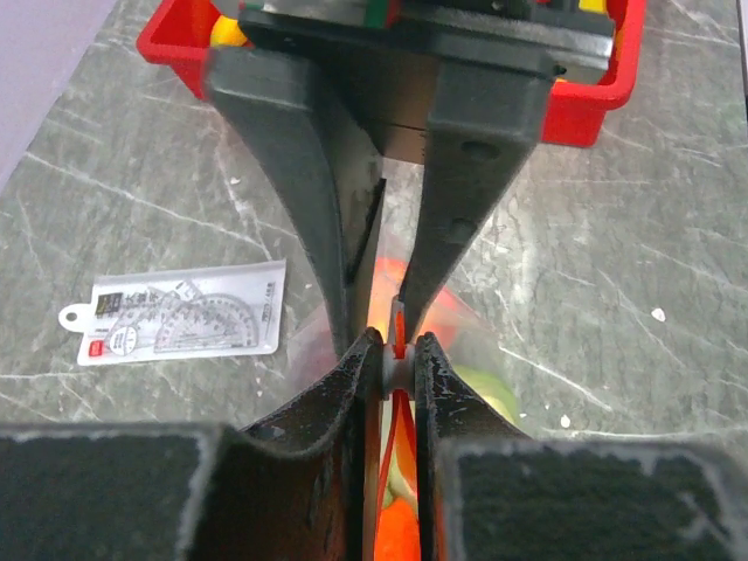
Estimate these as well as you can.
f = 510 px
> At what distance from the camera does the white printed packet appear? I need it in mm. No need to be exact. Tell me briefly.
In camera coordinates, the white printed packet has a depth of 418 mm.
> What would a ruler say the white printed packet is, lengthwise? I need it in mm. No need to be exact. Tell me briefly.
Tip to tip, the white printed packet measures about 191 mm.
